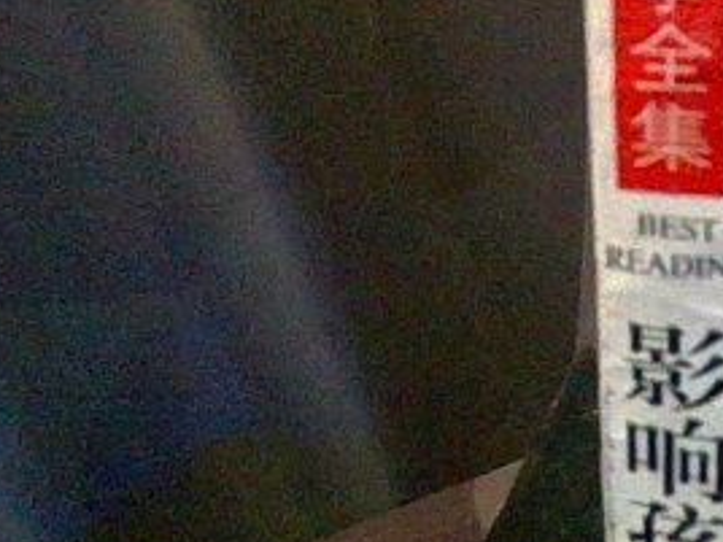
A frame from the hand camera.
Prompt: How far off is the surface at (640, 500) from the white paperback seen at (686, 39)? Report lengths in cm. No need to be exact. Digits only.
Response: 3

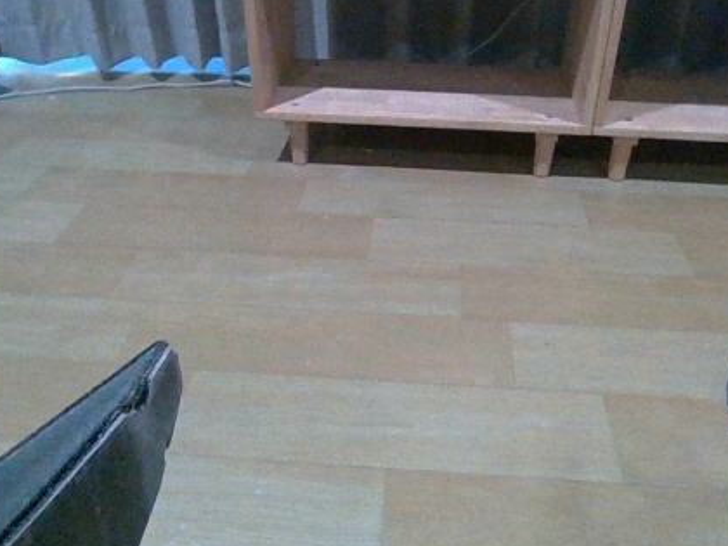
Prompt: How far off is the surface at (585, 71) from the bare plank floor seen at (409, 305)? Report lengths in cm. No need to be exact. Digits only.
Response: 57

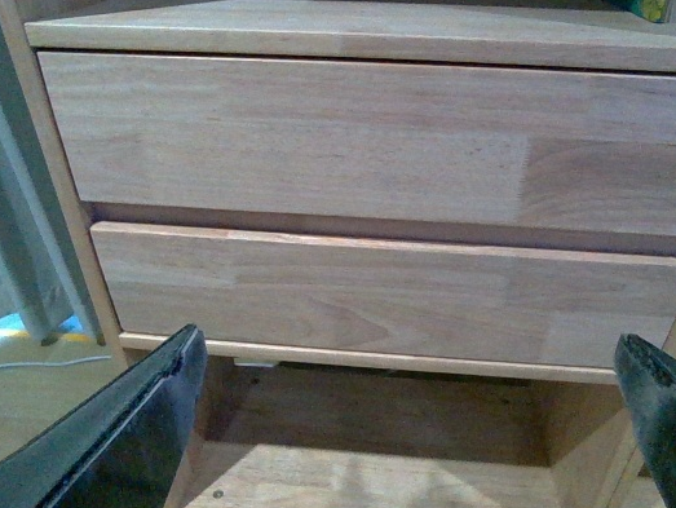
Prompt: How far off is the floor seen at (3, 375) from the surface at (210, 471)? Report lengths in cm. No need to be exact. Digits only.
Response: 60

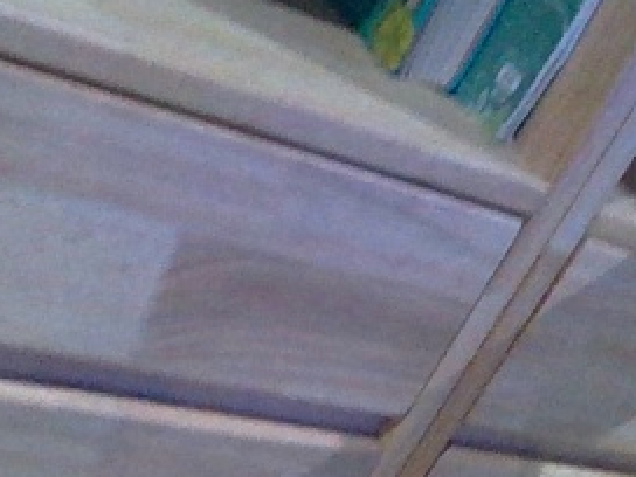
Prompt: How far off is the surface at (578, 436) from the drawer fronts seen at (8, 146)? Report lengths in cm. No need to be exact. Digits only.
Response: 38

